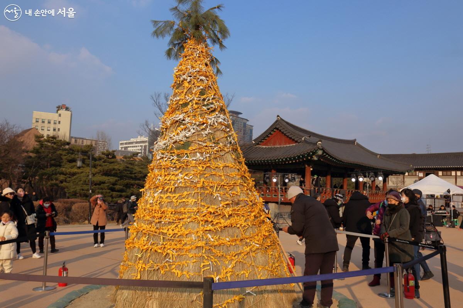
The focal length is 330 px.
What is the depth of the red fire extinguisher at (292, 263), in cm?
558.2
